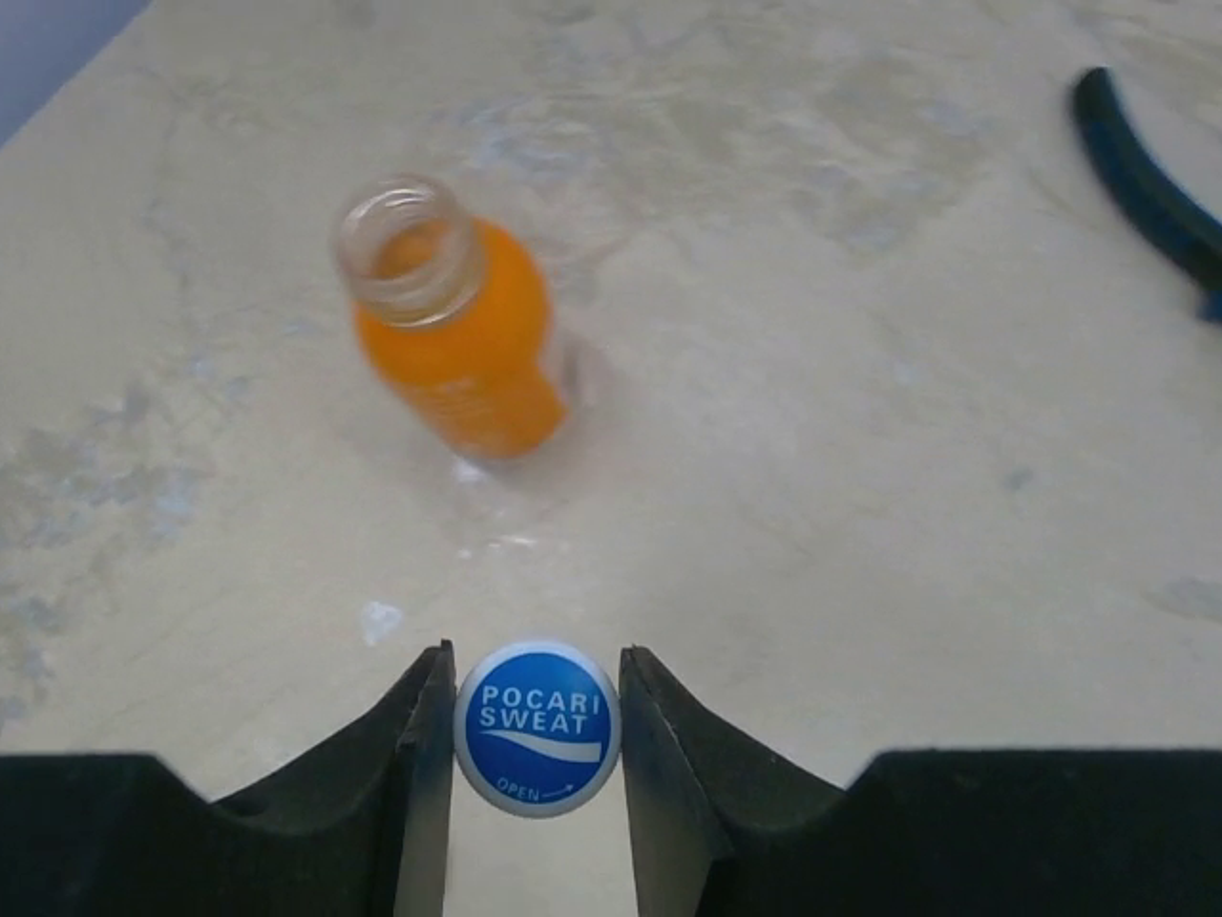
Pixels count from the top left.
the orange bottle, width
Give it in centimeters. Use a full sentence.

The width of the orange bottle is 5.9 cm.

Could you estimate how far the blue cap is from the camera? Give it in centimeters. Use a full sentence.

The blue cap appears at a camera distance of 12.3 cm.

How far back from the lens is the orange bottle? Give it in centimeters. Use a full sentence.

The estimated depth of the orange bottle from the camera is 22.9 cm.

